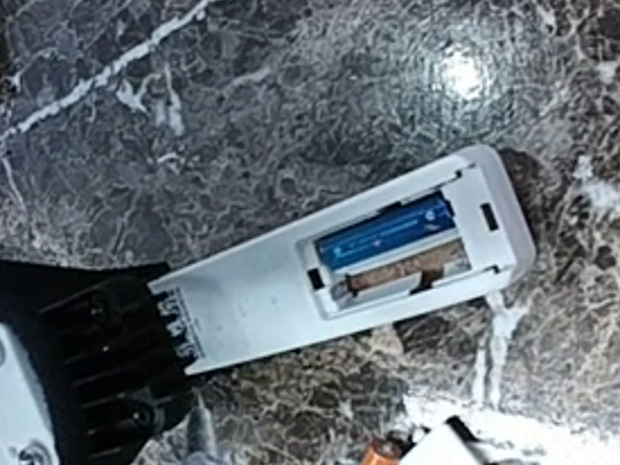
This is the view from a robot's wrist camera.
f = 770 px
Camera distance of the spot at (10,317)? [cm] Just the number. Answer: 14.8
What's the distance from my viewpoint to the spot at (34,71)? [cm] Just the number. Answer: 34.6
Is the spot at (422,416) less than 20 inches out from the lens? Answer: yes
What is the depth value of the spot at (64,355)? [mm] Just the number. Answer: 154
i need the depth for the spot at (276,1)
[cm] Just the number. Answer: 24.7
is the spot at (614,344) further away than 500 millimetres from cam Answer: no
